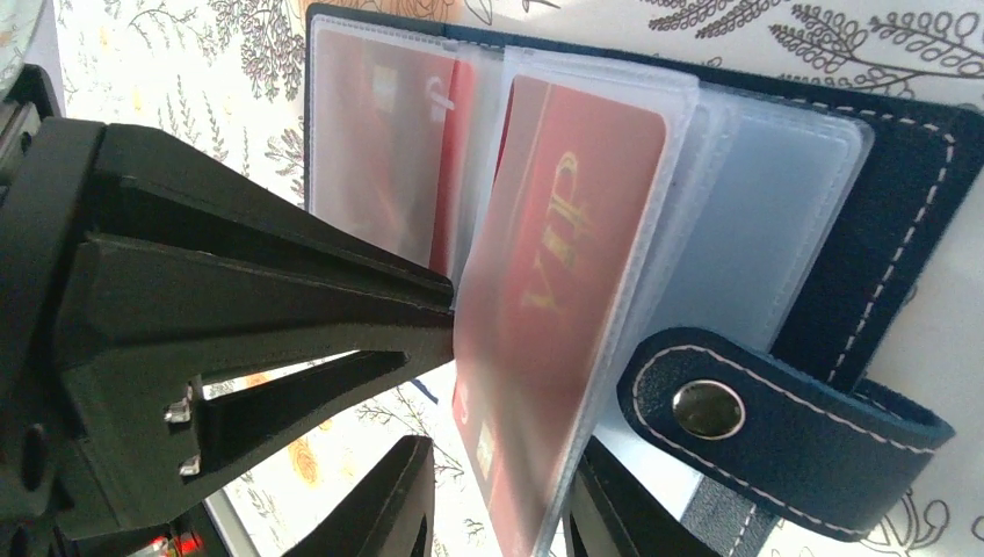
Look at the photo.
Operator: Counting the navy snap strap at 825,455 and the red vip card at 541,283, how many lie further left in the image than the red vip card at 541,283: none or one? Format: JSON
Robot: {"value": "none"}
Operator: If each object's y is its pixel distance from the top edge of the image, which is nearer zero, the navy snap strap at 825,455 or the red vip card at 541,283? Format: JSON
Robot: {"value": "the red vip card"}
Operator: Does a push to the right in the image carry the red vip card at 541,283 toward or away from the navy snap strap at 825,455? Format: JSON
Robot: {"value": "toward"}
